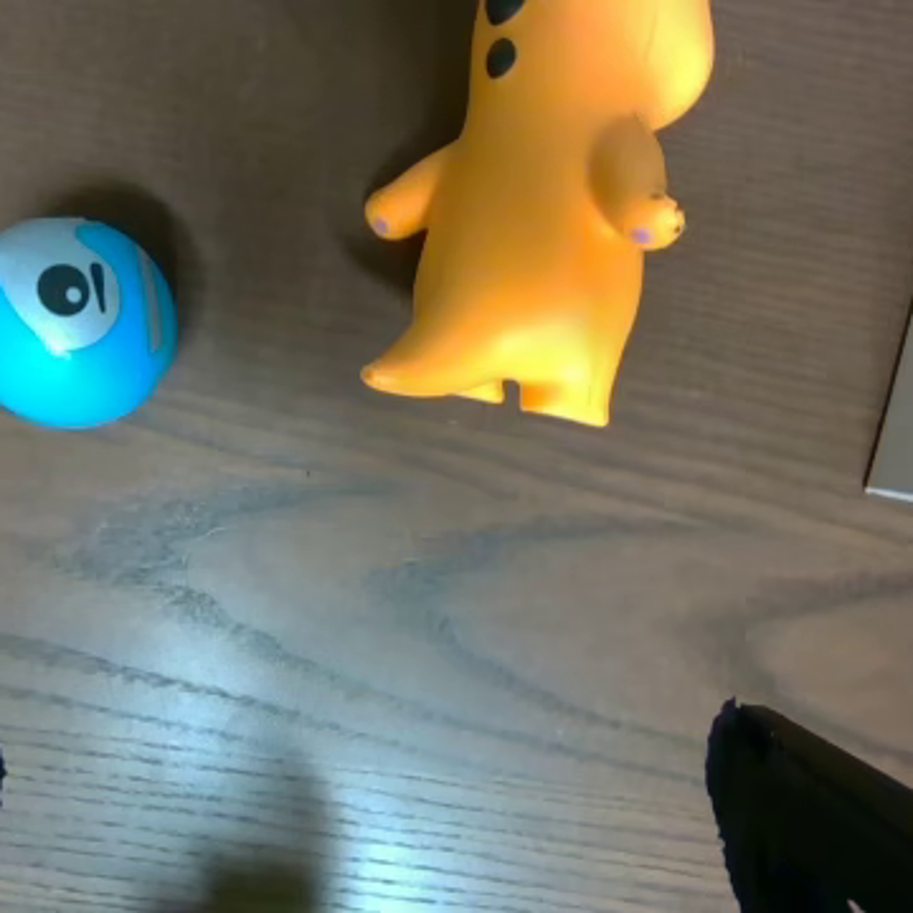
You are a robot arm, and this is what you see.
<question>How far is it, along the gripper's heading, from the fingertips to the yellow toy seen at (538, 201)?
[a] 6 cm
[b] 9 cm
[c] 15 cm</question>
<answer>[c]</answer>
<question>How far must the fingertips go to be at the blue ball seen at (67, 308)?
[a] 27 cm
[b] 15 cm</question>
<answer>[b]</answer>
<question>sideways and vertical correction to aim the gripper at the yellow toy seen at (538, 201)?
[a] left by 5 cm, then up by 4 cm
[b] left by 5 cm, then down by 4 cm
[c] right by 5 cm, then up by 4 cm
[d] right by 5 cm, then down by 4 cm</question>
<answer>[c]</answer>
